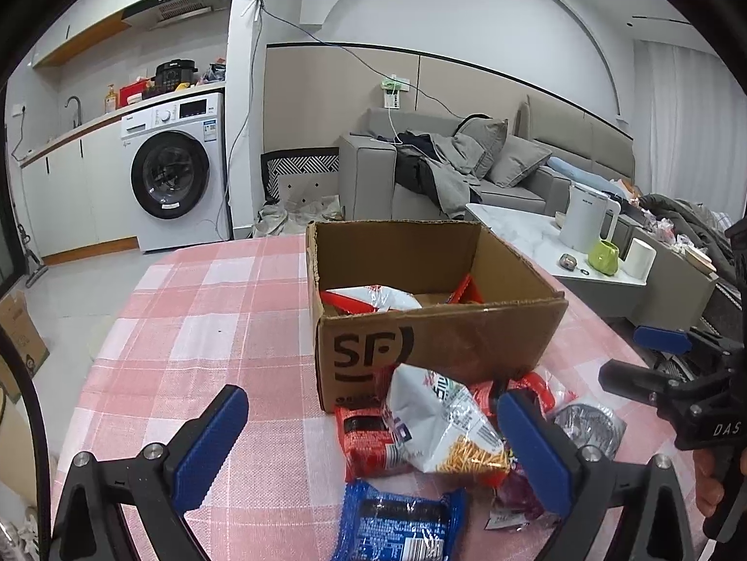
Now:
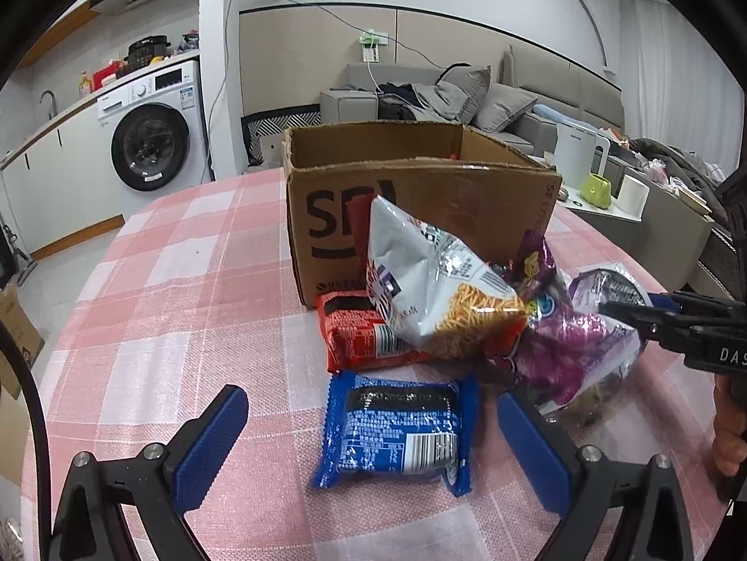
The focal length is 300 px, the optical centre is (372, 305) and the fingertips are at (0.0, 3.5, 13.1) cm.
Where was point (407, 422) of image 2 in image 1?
[406, 529]
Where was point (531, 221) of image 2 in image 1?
[534, 346]
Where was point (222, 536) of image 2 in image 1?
out of view
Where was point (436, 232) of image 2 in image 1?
[446, 386]
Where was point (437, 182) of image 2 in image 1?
[453, 324]
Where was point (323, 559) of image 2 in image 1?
out of view
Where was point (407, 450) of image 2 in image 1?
[405, 549]
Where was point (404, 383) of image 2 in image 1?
[407, 498]
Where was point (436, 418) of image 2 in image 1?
[429, 528]
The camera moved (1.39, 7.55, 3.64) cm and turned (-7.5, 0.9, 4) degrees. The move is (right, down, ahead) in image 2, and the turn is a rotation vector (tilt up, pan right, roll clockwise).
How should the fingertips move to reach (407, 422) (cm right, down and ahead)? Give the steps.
In image 1: (406, 529)
Lens distortion: too large to triangulate
Estimated depth ≈ 16.9 cm
Right of the camera ≈ 2.1 cm
Down from the camera ≈ 7.0 cm
Offset = (right, down, depth) - fingertips = (2.1, 7.0, 16.9) - (0.0, 3.5, 13.1) = (2.1, 3.5, 3.8) cm
Between the fingers? no
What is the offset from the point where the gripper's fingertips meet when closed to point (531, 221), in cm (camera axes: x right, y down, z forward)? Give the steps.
In image 1: (534, 346)
Lens distortion: too large to triangulate
Estimated depth ≈ 26.9 cm
Right of the camera ≈ 16.4 cm
Down from the camera ≈ -8.6 cm
Offset = (right, down, depth) - fingertips = (16.4, -8.6, 26.9) - (0.0, 3.5, 13.1) = (16.4, -12.1, 13.8) cm
Between the fingers? no
